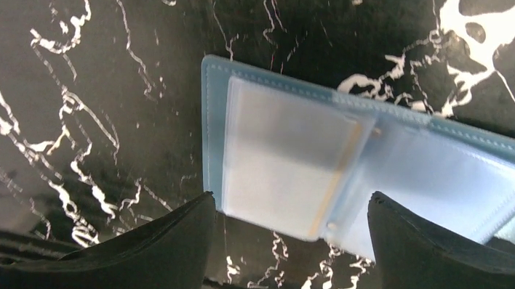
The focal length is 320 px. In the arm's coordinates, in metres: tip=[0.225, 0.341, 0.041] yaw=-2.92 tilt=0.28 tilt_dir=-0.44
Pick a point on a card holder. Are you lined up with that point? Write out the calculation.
Card holder: at (310, 147)
Going straight down, the gripper lands at: (298, 173)
Error right in the image ≈ 0.006 m
Error up in the image ≈ 0.017 m
Image right, in the arm's axes = (cos(yaw), sin(yaw)) = (cos(-2.92), sin(-2.92)) = (-0.976, -0.220)
Image up, in the arm's axes = (-sin(yaw), cos(yaw)) = (0.220, -0.976)
Move = error right × image right + error up × image up = 0.006 × (-0.976, -0.220) + 0.017 × (0.220, -0.976) = (-0.002, -0.018) m
Target = tip + move = (0.225, 0.341) + (-0.002, -0.018) = (0.223, 0.323) m
Length of the move = √((-0.002)² + (-0.018)²) = 0.018 m
Lined up (within 0.02 m)? 0.018 < 0.02, so yes
